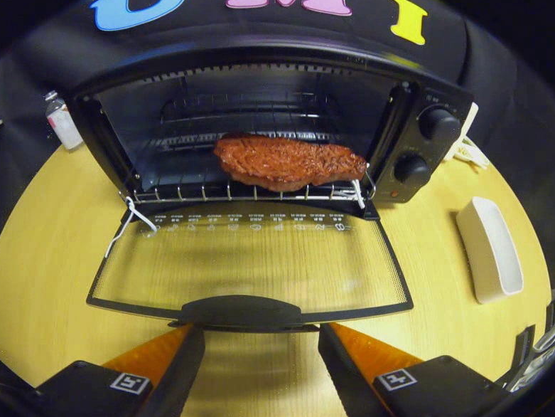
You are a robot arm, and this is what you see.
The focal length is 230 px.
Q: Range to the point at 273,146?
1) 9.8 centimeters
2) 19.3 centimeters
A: 2
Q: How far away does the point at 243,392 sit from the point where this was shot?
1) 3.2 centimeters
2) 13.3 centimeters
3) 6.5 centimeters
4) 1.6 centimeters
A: 2
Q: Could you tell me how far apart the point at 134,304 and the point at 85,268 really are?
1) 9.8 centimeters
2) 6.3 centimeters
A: 1
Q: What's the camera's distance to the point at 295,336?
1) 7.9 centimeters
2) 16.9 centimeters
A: 2
